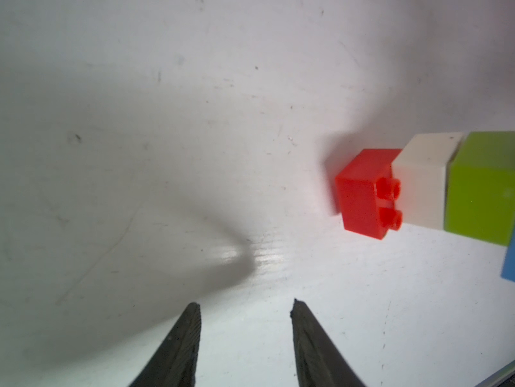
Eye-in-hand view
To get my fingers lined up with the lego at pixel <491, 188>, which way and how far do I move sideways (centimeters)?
Probably 8.2 cm right.
